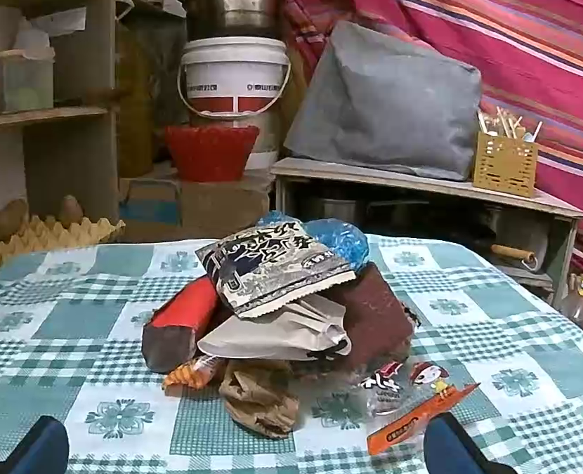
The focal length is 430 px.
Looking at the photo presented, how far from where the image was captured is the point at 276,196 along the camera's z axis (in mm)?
999

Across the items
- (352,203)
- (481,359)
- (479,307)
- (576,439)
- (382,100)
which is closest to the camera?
(576,439)

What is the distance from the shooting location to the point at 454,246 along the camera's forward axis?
0.676 meters

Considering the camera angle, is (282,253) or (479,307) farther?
(479,307)

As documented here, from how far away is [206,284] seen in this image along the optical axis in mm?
343

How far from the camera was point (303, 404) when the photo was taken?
29.5cm

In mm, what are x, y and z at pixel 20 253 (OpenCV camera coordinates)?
(-509, 16, 708)

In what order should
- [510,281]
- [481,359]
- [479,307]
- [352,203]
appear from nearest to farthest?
[481,359]
[479,307]
[510,281]
[352,203]

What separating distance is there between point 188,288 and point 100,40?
747 mm

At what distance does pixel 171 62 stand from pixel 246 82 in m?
0.284

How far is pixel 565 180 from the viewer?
1184mm

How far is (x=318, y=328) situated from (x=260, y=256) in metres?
0.100

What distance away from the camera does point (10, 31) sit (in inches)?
30.03

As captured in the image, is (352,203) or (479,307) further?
(352,203)

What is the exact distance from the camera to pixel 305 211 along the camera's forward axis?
1.111m

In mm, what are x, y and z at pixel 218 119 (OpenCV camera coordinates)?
(-186, -315, 1118)

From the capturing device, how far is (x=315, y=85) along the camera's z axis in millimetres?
1118

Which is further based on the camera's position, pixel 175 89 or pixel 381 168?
pixel 175 89

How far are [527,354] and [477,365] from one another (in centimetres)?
6.4

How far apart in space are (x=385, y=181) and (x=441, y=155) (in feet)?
0.612

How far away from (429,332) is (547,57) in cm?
118.8

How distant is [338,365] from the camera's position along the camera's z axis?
0.298m

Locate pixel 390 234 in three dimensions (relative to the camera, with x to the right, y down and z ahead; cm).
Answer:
(27.2, -1.2, 117.0)
